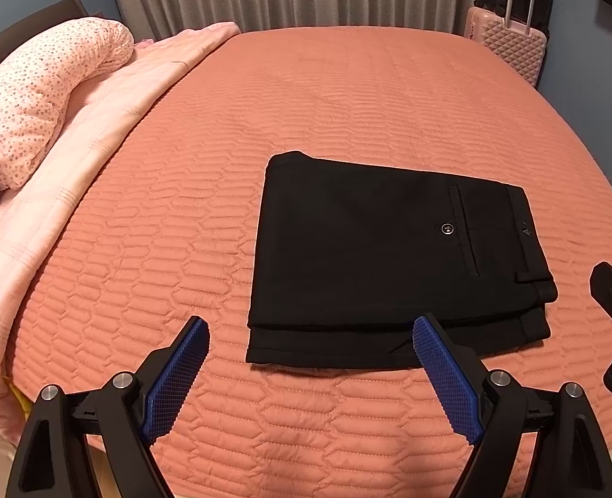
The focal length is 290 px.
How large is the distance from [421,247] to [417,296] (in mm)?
60

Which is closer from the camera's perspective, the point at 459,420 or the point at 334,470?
the point at 459,420

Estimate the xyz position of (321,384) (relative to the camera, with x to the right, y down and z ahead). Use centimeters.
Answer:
(1.4, 12.7, 25.2)

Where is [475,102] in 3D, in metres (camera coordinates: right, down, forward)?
(0.400, -0.343, 0.541)

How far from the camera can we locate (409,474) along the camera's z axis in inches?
7.55

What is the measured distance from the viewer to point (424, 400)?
231mm

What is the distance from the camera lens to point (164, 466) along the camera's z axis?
0.207 metres

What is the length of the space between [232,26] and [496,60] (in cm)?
115.8

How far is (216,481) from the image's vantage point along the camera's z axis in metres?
0.201

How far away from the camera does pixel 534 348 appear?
235 millimetres

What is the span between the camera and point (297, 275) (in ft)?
0.934

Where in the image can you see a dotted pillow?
(34, 100)

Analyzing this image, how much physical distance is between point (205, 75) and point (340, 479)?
0.959 metres

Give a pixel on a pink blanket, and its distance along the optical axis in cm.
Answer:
[90,161], 46.9 cm

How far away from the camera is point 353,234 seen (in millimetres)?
312

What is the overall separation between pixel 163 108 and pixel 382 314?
0.710 m

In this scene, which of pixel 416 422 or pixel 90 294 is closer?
pixel 416 422

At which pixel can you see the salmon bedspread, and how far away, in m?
(358, 104), 0.534 m

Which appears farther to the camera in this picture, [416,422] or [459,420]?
[416,422]

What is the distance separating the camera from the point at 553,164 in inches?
16.07
